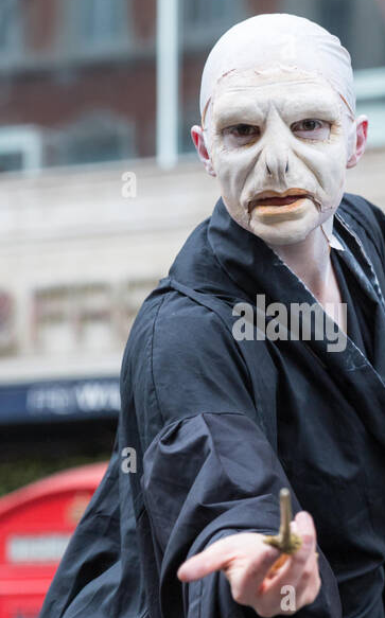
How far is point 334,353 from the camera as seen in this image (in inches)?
117

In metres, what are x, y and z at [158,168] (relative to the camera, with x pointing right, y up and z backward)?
(-0.22, 0.92, -13.88)

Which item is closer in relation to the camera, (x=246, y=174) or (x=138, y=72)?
(x=246, y=174)

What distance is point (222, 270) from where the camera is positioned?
306cm

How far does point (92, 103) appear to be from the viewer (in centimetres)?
1455

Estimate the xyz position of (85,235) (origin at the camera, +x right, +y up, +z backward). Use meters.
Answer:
(-0.71, 0.48, -14.08)

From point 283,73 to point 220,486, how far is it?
24.8 inches

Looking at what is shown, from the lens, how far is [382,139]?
13482 millimetres

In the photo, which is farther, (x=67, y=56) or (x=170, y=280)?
(x=67, y=56)

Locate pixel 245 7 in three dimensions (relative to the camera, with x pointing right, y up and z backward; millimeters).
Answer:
(354, 2005, -14214)

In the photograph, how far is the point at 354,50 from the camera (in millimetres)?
13726

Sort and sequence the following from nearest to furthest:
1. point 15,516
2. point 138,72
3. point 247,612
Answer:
1. point 247,612
2. point 15,516
3. point 138,72

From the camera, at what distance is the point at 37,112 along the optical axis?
14.8 m

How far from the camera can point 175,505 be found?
2.76 m

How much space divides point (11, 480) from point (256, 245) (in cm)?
1146

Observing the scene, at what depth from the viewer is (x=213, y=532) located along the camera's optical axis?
2.63 m

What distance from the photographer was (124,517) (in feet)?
10.0

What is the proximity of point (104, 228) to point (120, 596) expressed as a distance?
1107cm

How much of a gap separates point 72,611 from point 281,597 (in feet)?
1.90

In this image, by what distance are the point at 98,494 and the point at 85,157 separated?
11.4 meters

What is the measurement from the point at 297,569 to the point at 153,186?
11.4 metres

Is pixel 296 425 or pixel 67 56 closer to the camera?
pixel 296 425

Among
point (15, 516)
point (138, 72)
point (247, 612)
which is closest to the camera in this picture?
point (247, 612)
